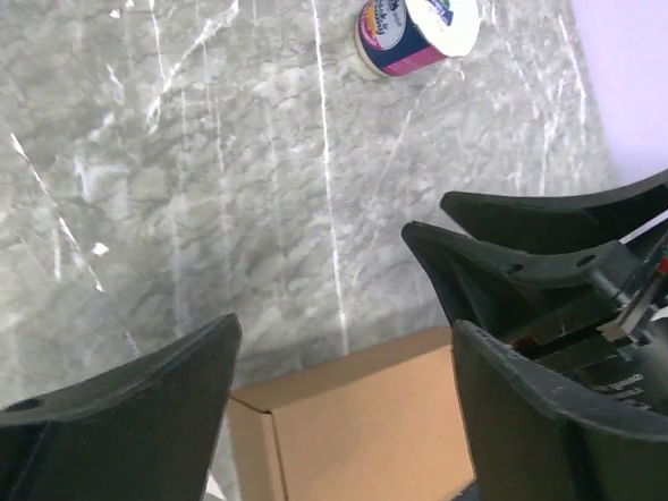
The separation between the fingertips and the box at pixel (352, 450) measures 4.6 inches.
Distance from the fingertips to the yogurt cup: 8.7 inches.
To reach the lid at pixel (447, 23), the hand has to go right.
In the gripper's forward direction, the gap from the tips to the lid at pixel (447, 23) measures 9.2 inches.
